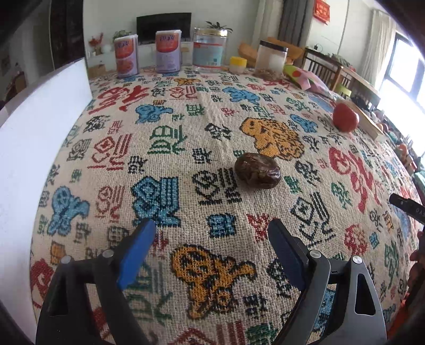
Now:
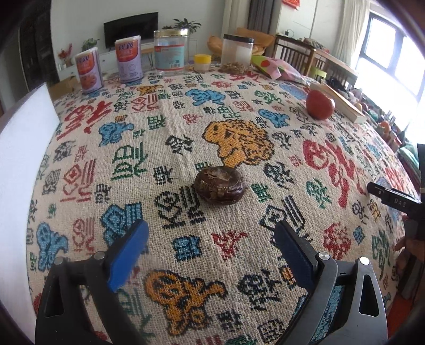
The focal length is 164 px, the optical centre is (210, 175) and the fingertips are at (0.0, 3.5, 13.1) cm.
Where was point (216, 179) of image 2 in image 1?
[257, 163]
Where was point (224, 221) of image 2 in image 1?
[258, 205]
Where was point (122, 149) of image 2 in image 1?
[160, 128]
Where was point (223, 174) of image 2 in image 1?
[263, 160]
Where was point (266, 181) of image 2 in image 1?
[296, 176]
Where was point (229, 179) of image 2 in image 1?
[269, 165]
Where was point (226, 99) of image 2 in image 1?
[260, 101]
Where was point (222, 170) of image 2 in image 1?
[261, 157]
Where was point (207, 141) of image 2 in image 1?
[244, 133]
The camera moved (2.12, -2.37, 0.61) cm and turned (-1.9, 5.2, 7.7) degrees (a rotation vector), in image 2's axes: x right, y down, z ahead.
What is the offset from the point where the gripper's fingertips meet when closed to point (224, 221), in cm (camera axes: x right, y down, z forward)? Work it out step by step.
Same point in image 1: (258, 205)
Lens distortion: small
With the camera's turn undone = (258, 205) rotated by (1.9, -5.2, -7.7) degrees = (245, 193)
Shift in y = 193 − 221 = -28 px
Pixels from centre = 193 − 175 = 18 px
Depth = (focal length × move down − pixels from centre × move ahead) / shift = (164 × (-2.37) − 18 × 0.61) / (-28) = (-388.68 − 10.98) / (-28) = -399.66 / (-28) = 14.3 cm
Right of the camera = (x − centre x) × depth / focal length = (224 − 210) × 14.3 / 164 = 1.2 cm
Down from the camera = (y − centre y) × depth / focal length = (221 − 175) × 14.3 / 164 = 4.0 cm
From the fingertips = (right, down, depth) − fingertips = (1.2, 4.0, 14.3) − (0.0, 3.5, 13.1) = (1.2, 0.5, 1.2) cm
Would closing now pinch that exact spot? maybe
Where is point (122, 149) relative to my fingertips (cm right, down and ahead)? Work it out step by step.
Same point in image 1: (160, 128)
Lens distortion: significant, but it mostly cancels in the depth
With the camera's turn undone = (160, 128) rotated by (1.9, -5.2, -7.7) degrees = (136, 129)
Shift in y = 129 − 149 = -20 px
Pixels from centre = 129 − 175 = -46 px
Depth = (focal length × move down − pixels from centre × move ahead) / shift = (164 × (-2.37) − (-46) × 0.61) / (-20) = (-388.68 − (-28.06)) / (-20) = -360.62 / (-20) = 18.0 cm
Right of the camera ≈ -10.9 cm
Down from the camera ≈ -3.3 cm
From the fingertips = (right, down, depth) − fingertips = (-10.9, -3.3, 18.0) − (0.0, 3.5, 13.1) = (-10.9, -6.8, 4.9) cm
Would closing now pinch that exact spot? no
